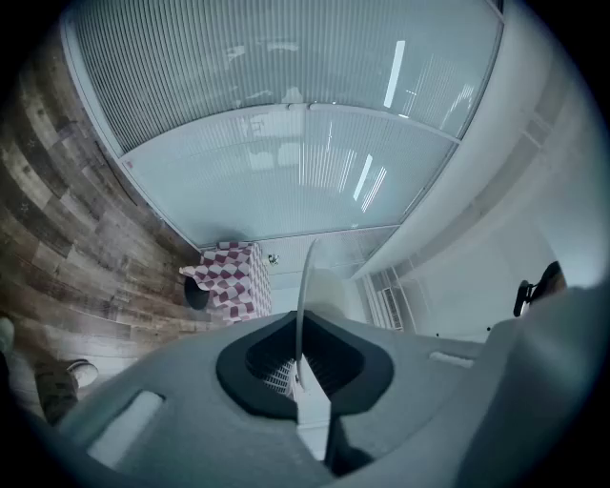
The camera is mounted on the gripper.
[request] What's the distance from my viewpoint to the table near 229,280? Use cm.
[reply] 91.0 cm.
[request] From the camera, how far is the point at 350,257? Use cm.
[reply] 222.7 cm.
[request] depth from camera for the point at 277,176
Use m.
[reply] 0.859 m.
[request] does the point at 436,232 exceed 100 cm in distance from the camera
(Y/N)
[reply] Y.
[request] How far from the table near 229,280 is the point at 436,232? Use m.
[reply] 2.886 m.
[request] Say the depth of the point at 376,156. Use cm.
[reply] 80.2 cm.
